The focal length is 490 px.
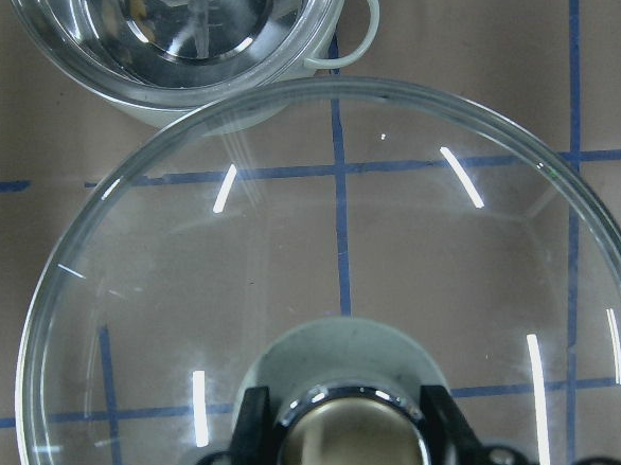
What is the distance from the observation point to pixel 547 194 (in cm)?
48.4

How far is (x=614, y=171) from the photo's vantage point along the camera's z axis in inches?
19.36

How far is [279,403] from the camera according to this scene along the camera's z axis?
147 mm

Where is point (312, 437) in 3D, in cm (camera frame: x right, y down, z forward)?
(0.0, 5.3, 12.6)

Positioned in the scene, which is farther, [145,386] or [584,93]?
[584,93]

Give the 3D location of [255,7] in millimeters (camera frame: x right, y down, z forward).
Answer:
(-48, -198, 430)

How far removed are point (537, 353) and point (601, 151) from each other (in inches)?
8.45

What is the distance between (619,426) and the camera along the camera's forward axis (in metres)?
0.518

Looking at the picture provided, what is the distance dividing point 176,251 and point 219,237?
0.139 ft

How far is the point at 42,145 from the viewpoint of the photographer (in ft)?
1.542

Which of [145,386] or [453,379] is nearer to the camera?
[145,386]

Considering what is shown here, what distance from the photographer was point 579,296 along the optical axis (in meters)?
0.503

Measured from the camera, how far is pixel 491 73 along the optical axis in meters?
0.479

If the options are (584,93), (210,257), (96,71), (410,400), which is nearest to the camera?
(410,400)

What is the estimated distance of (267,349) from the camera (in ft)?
0.515

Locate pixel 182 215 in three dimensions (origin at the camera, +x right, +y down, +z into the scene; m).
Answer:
(-0.108, -0.014, 0.415)

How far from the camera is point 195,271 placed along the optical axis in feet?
1.435

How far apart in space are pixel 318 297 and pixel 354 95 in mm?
324

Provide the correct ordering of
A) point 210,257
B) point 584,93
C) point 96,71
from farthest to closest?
point 584,93 → point 210,257 → point 96,71

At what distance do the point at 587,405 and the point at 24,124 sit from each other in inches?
24.99

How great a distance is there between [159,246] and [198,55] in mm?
172

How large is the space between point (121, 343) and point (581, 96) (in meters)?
0.501

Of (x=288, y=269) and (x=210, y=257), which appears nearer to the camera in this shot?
(x=210, y=257)
